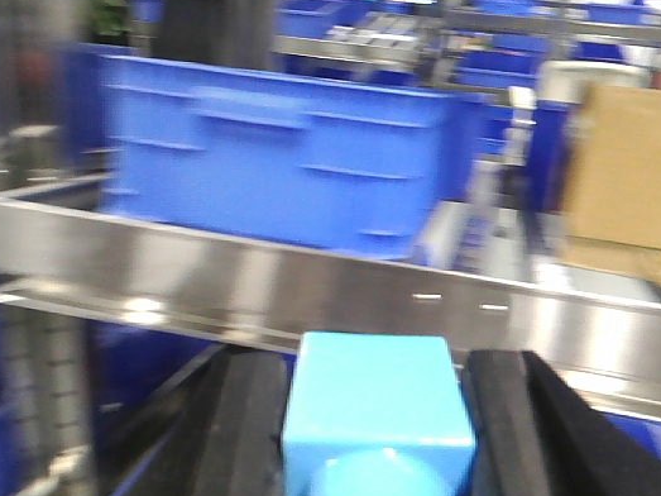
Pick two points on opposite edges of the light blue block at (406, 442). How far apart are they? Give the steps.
Actual span ≈ 2.8 cm
Endpoints: (283, 442), (474, 442)
Apparent span = 474 - 283 = 191 px
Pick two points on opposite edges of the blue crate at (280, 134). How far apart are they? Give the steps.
Actual span ≈ 15.1 cm
Endpoints: (269, 238), (287, 76)
Apparent span = sqrt((287 - 269)^2 + (238 - 76)^2) = 163 px
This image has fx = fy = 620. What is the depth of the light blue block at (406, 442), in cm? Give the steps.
Depth = focal length * actual span / apparent span = 620 * 2.8 / 191 = 9.1 cm
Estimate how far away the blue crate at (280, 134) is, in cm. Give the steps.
Depth = focal length * actual span / apparent span = 620 * 15.1 / 163 = 57.4 cm
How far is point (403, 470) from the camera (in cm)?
9.1
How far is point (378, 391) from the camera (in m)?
0.104
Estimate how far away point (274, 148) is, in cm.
57.1
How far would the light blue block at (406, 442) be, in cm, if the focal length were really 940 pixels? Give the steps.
Depth = focal length * actual span / apparent span = 940 * 2.8 / 191 = 13.8 cm
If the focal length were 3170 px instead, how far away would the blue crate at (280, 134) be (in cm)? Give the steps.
Depth = focal length * actual span / apparent span = 3170 * 15.1 / 163 = 293.7 cm
